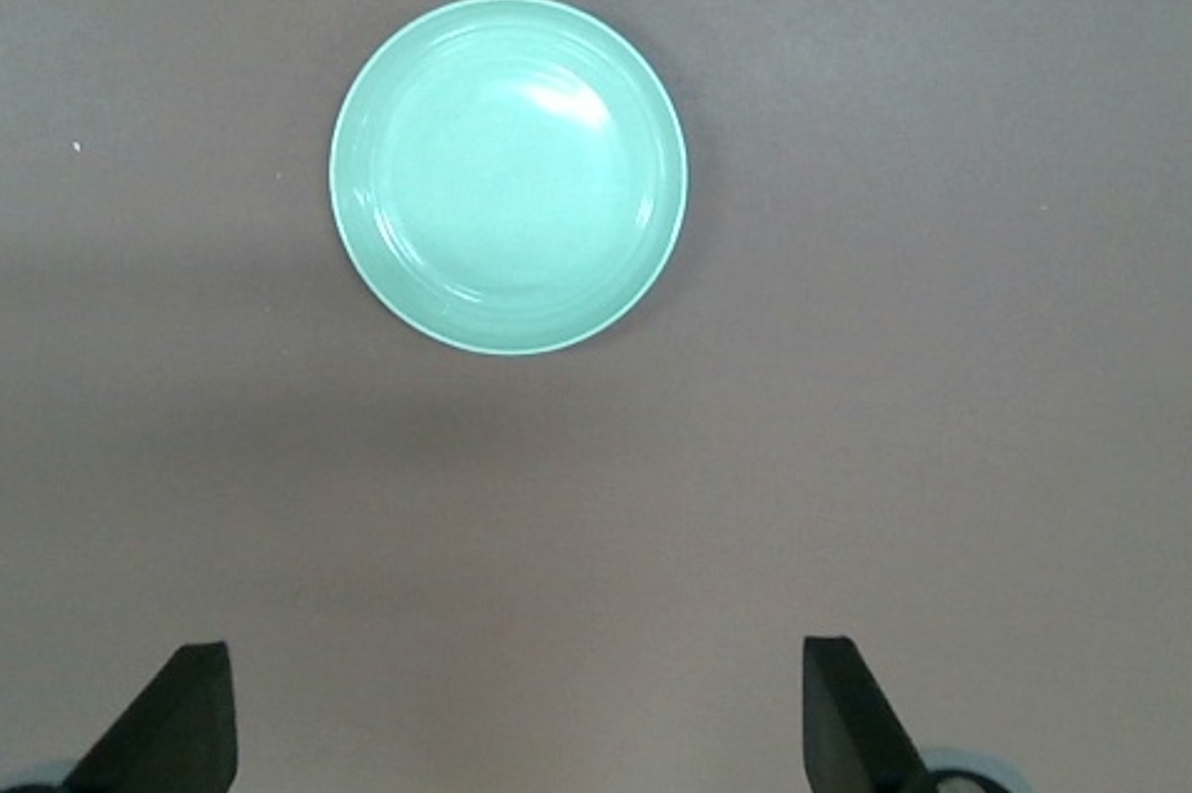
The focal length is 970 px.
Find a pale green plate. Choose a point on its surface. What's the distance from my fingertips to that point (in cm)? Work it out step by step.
Where the fingertips would meet: at (518, 657), depth ~ 16.4 cm
Pale green plate: at (507, 140), depth ~ 55.0 cm
Ahead = object depth - fingertip depth = 55.0 - 16.4 = 38.6 cm
Right of the fingertips ~ -3.2 cm
Down from the fingertips ~ -15.3 cm
Distance = sqrt(ahead**2 + right**2 + down**2) = sqrt(38.6**2 + (-3.2)**2 + (-15.3)**2) = 41.6 cm
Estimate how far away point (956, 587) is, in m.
0.595
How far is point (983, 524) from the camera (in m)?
0.588
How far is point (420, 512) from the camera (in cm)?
59.7
